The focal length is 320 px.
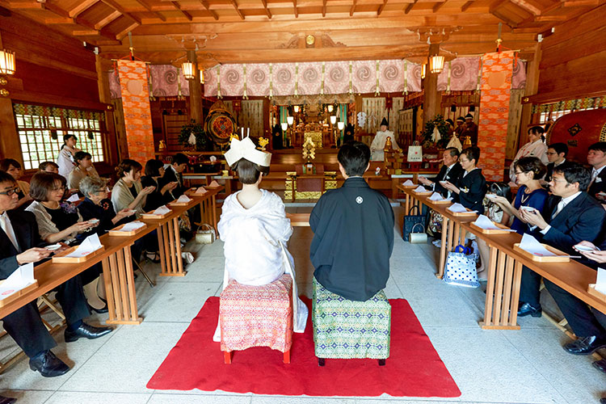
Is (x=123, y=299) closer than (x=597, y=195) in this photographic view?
Yes

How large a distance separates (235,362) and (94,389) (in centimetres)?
91

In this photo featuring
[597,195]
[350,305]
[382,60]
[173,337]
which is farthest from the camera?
[382,60]

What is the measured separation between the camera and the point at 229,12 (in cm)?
684

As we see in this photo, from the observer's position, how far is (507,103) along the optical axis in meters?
7.06

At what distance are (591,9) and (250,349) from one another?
27.5ft

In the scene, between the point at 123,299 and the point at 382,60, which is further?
the point at 382,60

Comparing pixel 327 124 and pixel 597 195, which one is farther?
pixel 327 124

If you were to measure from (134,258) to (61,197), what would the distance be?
3.84 feet

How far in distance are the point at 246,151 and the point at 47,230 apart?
1975 millimetres

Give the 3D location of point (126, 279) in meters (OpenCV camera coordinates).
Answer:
(-1.64, 0.72, 2.95)

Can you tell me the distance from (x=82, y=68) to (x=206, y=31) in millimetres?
3072

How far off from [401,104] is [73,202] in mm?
12676

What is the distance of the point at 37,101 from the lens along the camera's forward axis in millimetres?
6266

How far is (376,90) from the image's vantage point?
729cm

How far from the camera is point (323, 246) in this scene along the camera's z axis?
2.10m

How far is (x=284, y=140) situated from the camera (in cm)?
1517

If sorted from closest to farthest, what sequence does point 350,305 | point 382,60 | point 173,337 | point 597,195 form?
point 350,305, point 173,337, point 597,195, point 382,60

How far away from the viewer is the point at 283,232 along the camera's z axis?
2.30 meters

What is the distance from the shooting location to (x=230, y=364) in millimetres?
2301

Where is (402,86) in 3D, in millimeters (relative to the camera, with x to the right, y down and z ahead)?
(2294, -2647, 7312)

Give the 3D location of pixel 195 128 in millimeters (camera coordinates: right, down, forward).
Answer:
(-2588, -1768, 7688)

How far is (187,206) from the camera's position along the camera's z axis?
4043 mm
